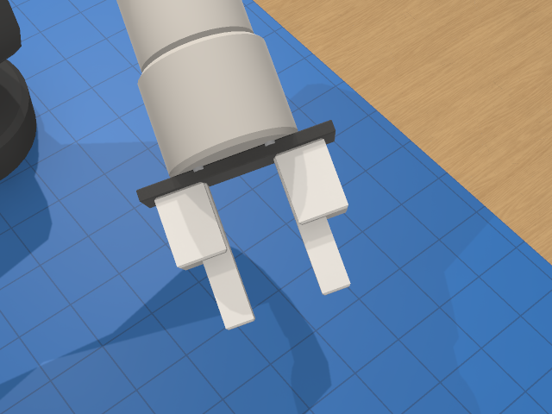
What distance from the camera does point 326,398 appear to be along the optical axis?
504mm

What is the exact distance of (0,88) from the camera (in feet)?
1.904

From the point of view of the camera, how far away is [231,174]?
1.352ft

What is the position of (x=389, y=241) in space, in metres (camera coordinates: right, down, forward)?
(0.072, 0.022, 0.566)

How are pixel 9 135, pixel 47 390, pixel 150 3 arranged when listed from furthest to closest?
pixel 9 135
pixel 47 390
pixel 150 3

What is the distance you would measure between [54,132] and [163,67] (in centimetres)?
23.7

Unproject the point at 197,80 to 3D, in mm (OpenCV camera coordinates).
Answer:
(-34, -54, 386)

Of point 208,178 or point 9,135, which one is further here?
point 9,135

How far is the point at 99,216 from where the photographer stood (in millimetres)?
568

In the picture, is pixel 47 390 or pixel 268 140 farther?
pixel 47 390

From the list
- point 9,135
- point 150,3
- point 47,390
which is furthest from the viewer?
point 9,135

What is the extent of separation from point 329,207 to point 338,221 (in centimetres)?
17.6

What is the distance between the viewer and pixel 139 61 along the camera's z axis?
41.1 cm

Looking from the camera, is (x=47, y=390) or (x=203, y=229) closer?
(x=203, y=229)

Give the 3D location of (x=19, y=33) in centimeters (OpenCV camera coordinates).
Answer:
(-15.2, -10.3, 53.1)

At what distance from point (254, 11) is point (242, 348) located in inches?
11.02

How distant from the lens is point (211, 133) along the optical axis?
1.255 ft

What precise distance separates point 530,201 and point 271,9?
0.668 m

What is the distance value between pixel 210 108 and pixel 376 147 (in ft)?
0.803

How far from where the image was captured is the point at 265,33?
2.189 ft

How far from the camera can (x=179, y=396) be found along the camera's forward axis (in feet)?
1.646

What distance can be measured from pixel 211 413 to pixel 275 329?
6.3cm

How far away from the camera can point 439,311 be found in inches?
21.21
